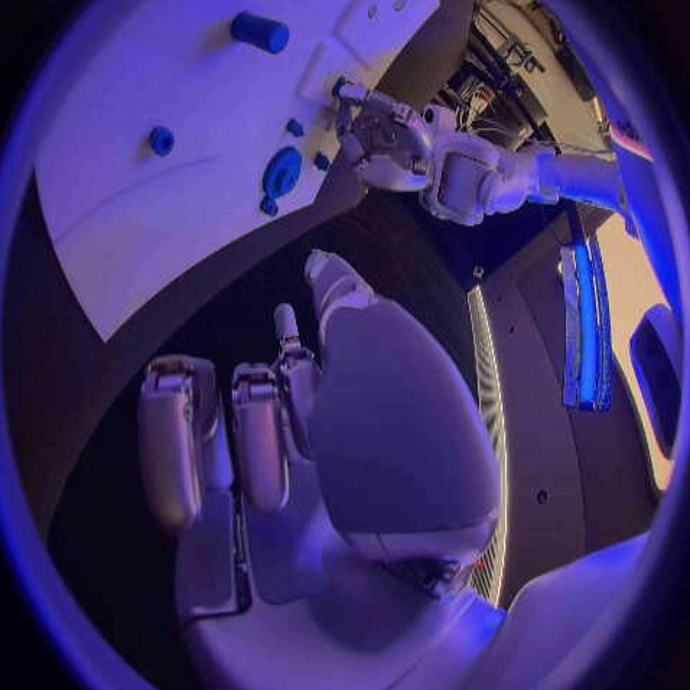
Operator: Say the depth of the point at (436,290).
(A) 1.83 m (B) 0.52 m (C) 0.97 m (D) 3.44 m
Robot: (A) 1.83 m
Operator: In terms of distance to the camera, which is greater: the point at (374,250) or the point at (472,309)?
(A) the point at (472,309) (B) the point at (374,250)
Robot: (A) the point at (472,309)
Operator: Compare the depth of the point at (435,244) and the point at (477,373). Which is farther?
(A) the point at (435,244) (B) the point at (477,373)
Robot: (A) the point at (435,244)
